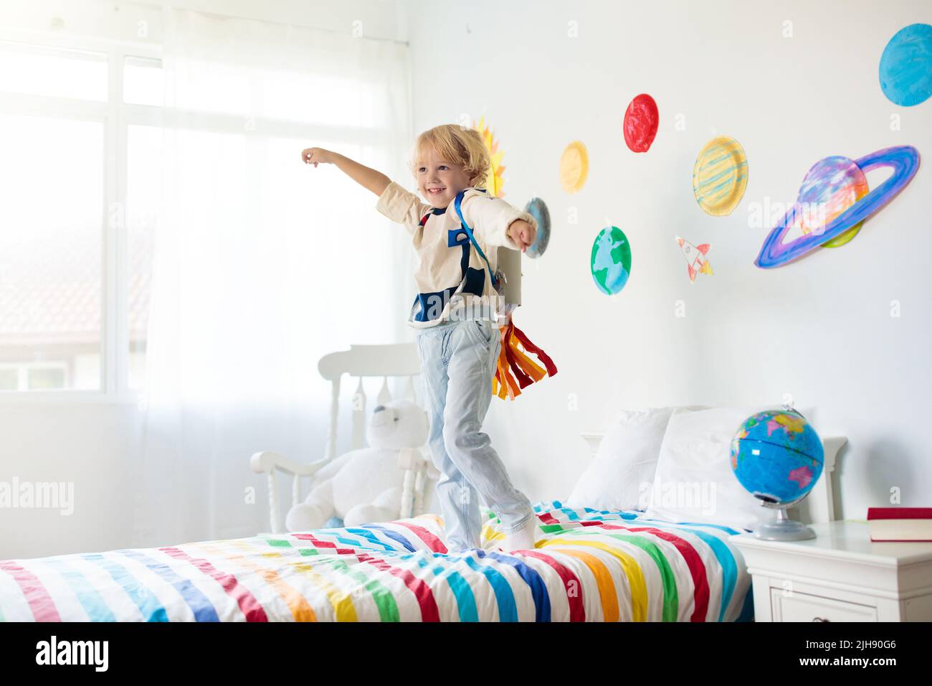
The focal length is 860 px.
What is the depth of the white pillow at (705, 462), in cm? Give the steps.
Endpoints: (645, 510), (769, 510)
True span ≈ 27.4 cm
Span in the image = 769 − 645 = 124 px
Depth = focal length × true span ÷ span in the image = 860 × 27.4 ÷ 124 = 190.0 cm
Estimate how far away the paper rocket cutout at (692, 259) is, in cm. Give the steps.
Endpoints: (678, 237), (693, 281)
True span ≈ 12.1 cm
Span in the image = √((693 − 678)² + (281 − 237)²) = 46 px
Depth = focal length × true span ÷ span in the image = 860 × 12.1 ÷ 46 = 226.2 cm
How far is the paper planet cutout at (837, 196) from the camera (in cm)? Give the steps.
Endpoints: (832, 156), (832, 247)
True span ≈ 19.8 cm
Span in the image = 247 − 156 = 91 px
Depth = focal length × true span ÷ span in the image = 860 × 19.8 ÷ 91 = 187.1 cm
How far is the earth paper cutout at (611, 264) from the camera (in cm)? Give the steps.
Endpoints: (610, 225), (610, 295)
True span ≈ 20.5 cm
Span in the image = 295 − 225 = 70 px
Depth = focal length × true span ÷ span in the image = 860 × 20.5 ÷ 70 = 251.9 cm
